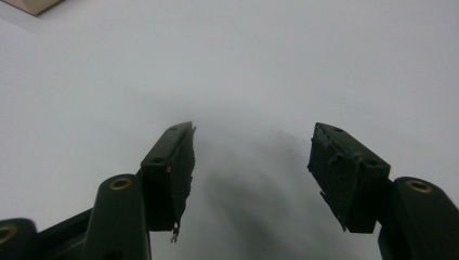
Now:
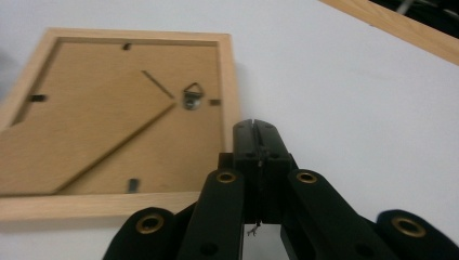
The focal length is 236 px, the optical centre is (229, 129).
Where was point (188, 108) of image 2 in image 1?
out of view
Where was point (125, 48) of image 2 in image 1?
out of view
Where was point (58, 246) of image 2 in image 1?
out of view
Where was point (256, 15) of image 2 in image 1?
out of view
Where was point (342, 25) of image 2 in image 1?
out of view
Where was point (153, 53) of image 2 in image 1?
out of view
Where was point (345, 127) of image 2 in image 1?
out of view
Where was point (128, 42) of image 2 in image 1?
out of view
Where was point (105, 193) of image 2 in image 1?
out of view
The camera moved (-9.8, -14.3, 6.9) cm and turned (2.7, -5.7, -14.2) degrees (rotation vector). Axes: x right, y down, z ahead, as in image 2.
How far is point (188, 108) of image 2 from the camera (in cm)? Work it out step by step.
Same point in image 1: out of view, so can't triangulate
Estimated depth ~ 12.8 cm
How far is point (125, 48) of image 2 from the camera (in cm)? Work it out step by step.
Same point in image 1: out of view, so can't triangulate
Estimated depth ~ 15.0 cm
